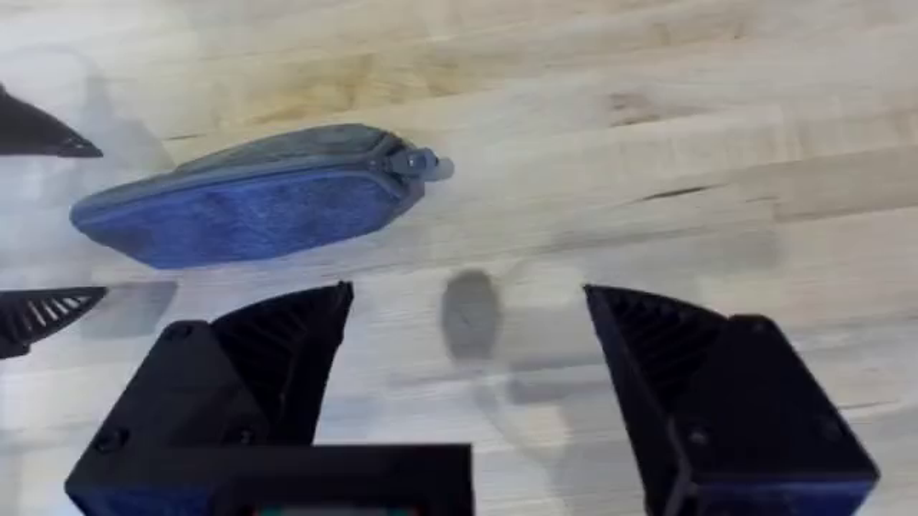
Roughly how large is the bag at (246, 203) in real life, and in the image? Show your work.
Real span: about 24.5 cm
Endpoints: (97, 241), (435, 156)
Span in pixels = sqrt((435 - 97)^2 + (241 - 156)^2) = 349 px
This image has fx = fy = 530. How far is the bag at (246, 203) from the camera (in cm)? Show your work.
Distance from the camera = focal length * real span / span in pixels = 530 * 24.5 / 349 = 37.2 cm
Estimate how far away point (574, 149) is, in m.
0.413
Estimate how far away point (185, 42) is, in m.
0.452
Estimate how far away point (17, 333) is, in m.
0.327
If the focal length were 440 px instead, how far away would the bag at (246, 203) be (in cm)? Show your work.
Distance from the camera = focal length * real span / span in pixels = 440 * 24.5 / 349 = 30.9 cm
